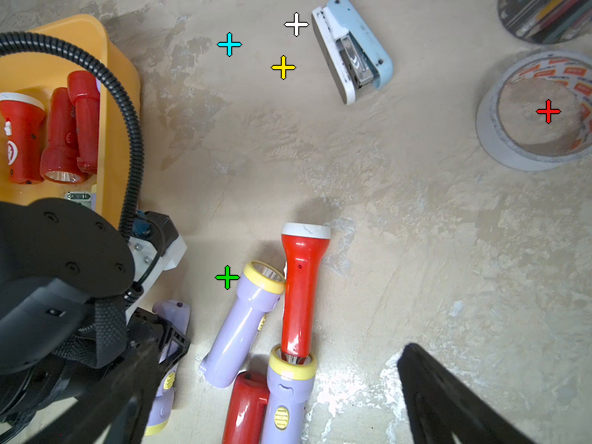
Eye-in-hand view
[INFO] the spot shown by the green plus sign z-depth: 29.0 cm
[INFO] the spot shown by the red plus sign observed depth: 24.5 cm
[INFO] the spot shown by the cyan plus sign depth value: 31.6 cm
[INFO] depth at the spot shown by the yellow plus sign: 29.9 cm
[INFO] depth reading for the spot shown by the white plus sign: 30.1 cm
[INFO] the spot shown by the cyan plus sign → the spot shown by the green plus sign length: 27.6 cm
